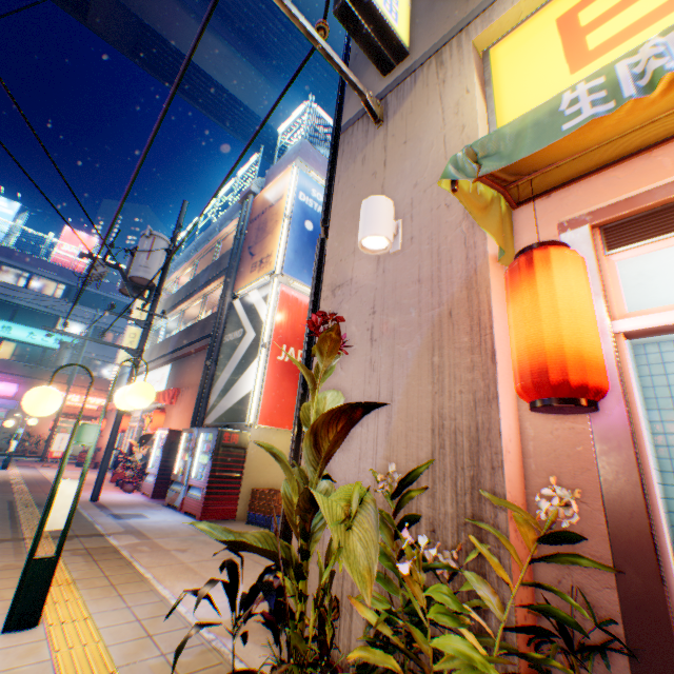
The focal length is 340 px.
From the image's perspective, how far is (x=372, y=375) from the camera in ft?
9.23

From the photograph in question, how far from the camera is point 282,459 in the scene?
2068 millimetres

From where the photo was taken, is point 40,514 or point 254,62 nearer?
point 40,514

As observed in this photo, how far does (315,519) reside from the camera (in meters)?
2.25

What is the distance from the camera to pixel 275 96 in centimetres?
2278

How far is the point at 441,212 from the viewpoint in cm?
281

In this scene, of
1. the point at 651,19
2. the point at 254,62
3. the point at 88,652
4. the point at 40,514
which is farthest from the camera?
the point at 254,62

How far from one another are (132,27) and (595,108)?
30155 mm

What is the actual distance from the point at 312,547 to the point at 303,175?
12.4m

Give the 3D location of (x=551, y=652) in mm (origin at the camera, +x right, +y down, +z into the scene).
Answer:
(942, 1387, 1481)

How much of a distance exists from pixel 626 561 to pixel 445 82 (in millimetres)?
3947

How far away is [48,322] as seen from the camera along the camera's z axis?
96.2 feet

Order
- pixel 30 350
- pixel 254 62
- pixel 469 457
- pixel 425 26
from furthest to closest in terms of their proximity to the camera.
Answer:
pixel 30 350, pixel 254 62, pixel 425 26, pixel 469 457

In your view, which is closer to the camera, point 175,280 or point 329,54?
point 329,54

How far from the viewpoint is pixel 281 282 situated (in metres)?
10.5

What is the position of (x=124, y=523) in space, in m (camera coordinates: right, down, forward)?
(-4.25, 3.74, 6.75)

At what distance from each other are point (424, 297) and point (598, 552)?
71.3 inches

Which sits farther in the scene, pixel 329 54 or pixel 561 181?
pixel 329 54

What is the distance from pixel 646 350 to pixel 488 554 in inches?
162

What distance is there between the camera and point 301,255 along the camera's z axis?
37.2ft

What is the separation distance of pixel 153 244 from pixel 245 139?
22.5m

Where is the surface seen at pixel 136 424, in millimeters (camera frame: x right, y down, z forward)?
(-10316, 4522, 17328)

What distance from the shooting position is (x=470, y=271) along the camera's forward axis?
2436 millimetres
